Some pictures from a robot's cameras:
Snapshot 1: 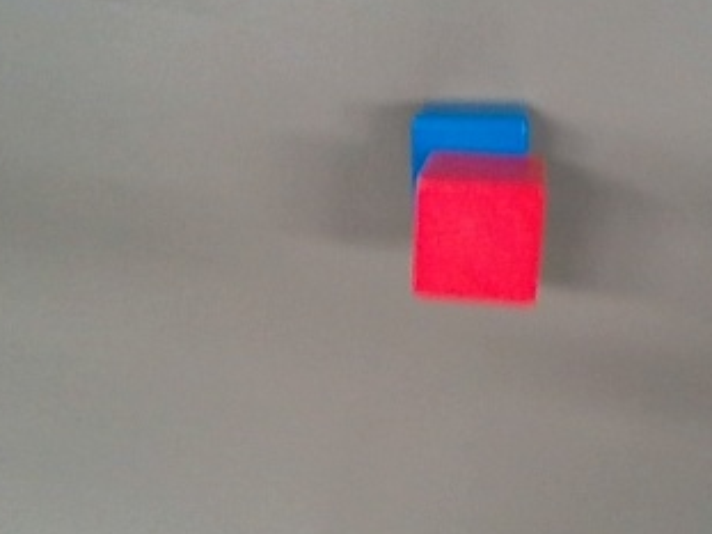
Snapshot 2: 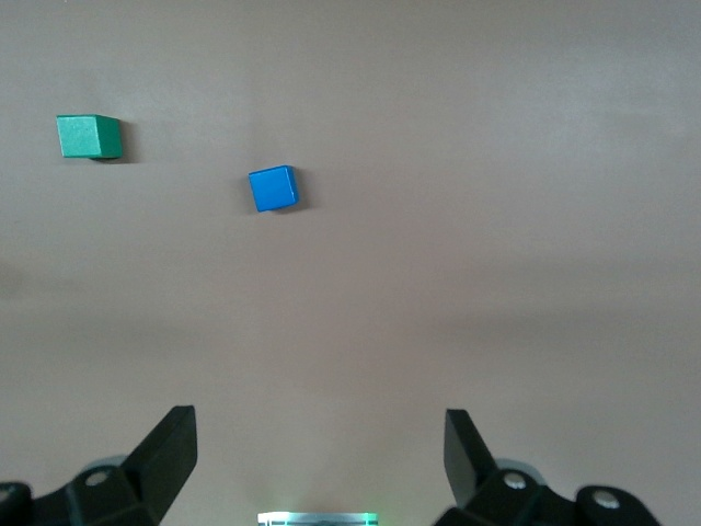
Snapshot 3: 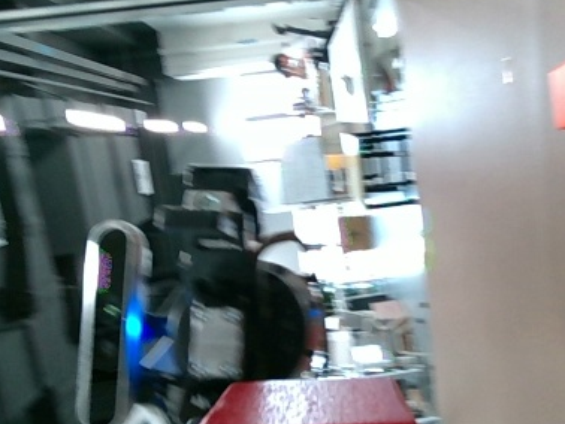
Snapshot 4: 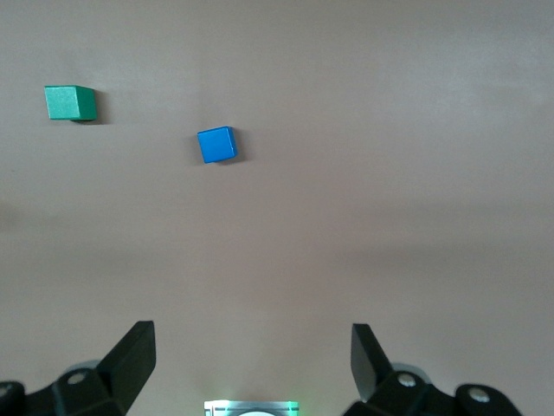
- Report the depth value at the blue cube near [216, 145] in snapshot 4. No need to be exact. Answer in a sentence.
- The camera sees the blue cube near [216, 145] in snapshot 4 at a depth of 524 millimetres.
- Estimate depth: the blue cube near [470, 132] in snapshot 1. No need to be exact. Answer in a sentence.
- Judging by eye, the blue cube near [470, 132] in snapshot 1 is 374 millimetres from the camera.
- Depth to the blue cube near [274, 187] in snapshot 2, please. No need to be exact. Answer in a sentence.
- Seen from the camera, the blue cube near [274, 187] in snapshot 2 lies at a depth of 527 millimetres.
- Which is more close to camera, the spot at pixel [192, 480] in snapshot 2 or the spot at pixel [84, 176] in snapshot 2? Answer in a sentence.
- Of the spot at pixel [192, 480] in snapshot 2 and the spot at pixel [84, 176] in snapshot 2, nearest the camera position is the spot at pixel [84, 176] in snapshot 2.
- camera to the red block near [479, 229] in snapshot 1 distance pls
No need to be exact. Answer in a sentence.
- Looking through the camera, the red block near [479, 229] in snapshot 1 is about 332 millimetres away.
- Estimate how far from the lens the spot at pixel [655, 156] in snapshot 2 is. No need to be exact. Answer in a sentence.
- The spot at pixel [655, 156] in snapshot 2 appears at a camera distance of 565 millimetres.
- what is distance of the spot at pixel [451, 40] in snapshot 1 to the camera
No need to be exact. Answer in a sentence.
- The camera sees the spot at pixel [451, 40] in snapshot 1 at a depth of 407 millimetres.
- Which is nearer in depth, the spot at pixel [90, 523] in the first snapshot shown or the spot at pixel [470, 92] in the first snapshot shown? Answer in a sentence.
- Of the spot at pixel [90, 523] in the first snapshot shown and the spot at pixel [470, 92] in the first snapshot shown, the lower depth value goes to the spot at pixel [470, 92] in the first snapshot shown.
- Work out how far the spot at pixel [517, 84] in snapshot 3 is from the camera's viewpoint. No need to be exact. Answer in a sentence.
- The distance between the lens and the spot at pixel [517, 84] in snapshot 3 is 637 millimetres.
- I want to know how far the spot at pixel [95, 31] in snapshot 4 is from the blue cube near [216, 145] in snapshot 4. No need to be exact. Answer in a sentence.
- From the spot at pixel [95, 31] in snapshot 4 to the blue cube near [216, 145] in snapshot 4 it is 266 millimetres.
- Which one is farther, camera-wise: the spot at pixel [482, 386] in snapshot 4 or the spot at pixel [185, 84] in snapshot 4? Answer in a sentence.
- Checking the spot at pixel [482, 386] in snapshot 4 against the spot at pixel [185, 84] in snapshot 4, the farther from the camera turns out to be the spot at pixel [185, 84] in snapshot 4.
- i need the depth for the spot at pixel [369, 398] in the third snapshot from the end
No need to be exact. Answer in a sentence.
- The camera is separated from the spot at pixel [369, 398] in the third snapshot from the end by 640 millimetres.
